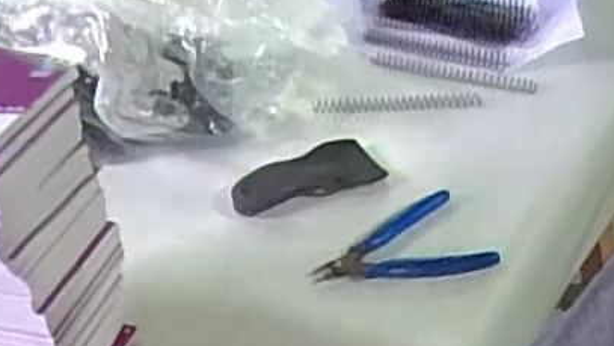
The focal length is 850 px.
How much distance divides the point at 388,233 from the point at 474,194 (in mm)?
81

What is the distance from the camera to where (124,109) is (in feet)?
2.191

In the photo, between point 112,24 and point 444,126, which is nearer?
point 112,24

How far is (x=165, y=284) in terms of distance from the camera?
593 millimetres

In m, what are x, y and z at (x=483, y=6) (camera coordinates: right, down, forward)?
(0.178, -0.167, 0.857)

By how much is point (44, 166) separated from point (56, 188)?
0.015 metres

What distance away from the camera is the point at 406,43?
828 millimetres

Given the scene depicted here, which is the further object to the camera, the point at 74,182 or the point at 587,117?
the point at 587,117

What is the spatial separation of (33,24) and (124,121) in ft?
0.345

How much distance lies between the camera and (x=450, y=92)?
750 millimetres

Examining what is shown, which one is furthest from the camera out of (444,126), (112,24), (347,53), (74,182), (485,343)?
(347,53)

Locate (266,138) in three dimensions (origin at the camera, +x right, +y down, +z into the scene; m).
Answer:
(-0.034, -0.029, 0.714)

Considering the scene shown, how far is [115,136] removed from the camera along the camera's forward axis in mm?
683

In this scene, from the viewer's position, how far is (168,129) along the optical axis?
69.2 cm

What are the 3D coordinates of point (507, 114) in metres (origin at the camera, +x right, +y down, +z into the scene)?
(0.171, -0.050, 0.724)

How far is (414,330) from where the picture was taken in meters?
0.540

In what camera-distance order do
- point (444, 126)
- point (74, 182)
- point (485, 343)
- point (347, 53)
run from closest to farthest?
1. point (74, 182)
2. point (485, 343)
3. point (444, 126)
4. point (347, 53)

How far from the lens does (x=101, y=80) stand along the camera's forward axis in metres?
0.655

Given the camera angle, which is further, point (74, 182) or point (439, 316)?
point (439, 316)

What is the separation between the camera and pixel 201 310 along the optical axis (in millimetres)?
575

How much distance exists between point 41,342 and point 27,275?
0.051m

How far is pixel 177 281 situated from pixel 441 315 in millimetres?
184

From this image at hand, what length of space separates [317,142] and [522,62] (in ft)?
0.680
